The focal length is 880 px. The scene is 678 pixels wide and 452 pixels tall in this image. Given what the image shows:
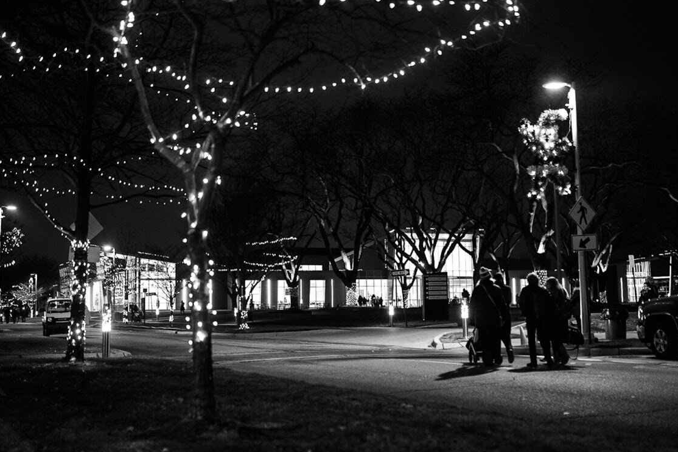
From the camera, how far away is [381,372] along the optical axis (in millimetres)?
15655

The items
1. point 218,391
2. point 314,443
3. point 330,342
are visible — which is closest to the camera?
point 314,443

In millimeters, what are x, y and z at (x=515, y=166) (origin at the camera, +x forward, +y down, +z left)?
(35036, -2373, -7061)

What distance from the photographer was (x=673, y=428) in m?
8.76

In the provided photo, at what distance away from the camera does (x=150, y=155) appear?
64.5 ft

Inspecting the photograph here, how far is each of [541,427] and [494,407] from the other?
2.46 meters

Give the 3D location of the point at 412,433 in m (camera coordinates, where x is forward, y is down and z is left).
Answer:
(7.66, 1.80, -0.64)

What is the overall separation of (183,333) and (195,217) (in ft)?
98.7

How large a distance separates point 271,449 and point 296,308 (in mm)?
61026

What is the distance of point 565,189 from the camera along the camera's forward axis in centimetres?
2788

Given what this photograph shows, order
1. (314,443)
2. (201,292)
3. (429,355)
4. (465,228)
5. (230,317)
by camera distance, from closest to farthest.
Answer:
1. (314,443)
2. (201,292)
3. (429,355)
4. (465,228)
5. (230,317)

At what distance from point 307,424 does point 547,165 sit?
21.9 m

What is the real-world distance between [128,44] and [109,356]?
41.3 feet

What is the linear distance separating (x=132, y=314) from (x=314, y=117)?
23.6 metres

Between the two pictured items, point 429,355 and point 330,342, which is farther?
point 330,342

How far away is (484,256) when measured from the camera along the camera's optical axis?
50.0m

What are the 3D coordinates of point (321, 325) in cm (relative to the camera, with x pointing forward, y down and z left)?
(4575, 518, 94)

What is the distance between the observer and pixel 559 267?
25008 mm

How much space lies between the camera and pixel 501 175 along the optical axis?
4411cm

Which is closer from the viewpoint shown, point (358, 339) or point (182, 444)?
point (182, 444)

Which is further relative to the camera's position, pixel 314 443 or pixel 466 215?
pixel 466 215

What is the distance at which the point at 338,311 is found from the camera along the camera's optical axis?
2544 inches

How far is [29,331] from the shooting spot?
5001cm
